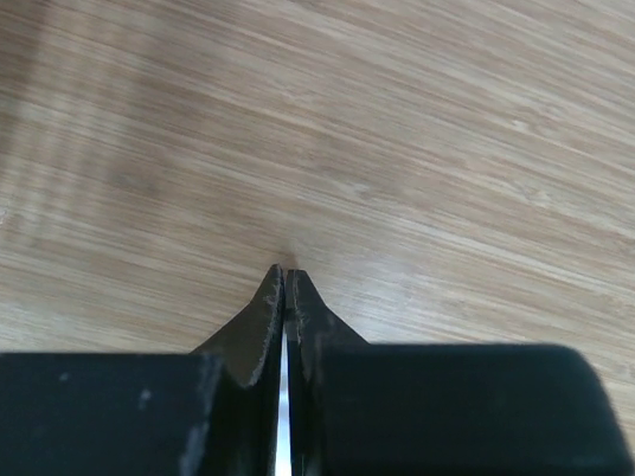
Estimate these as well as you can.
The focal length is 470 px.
Please report the distance between the lens and the spot at pixel (307,300).
Answer: approximately 11.6 centimeters
Estimate how far from the lens the spot at pixel (69,329) is.
Answer: approximately 14.6 centimeters
Find the distance between the spot at pixel (69,329) and the spot at pixel (68,242).
Answer: approximately 2.9 centimeters
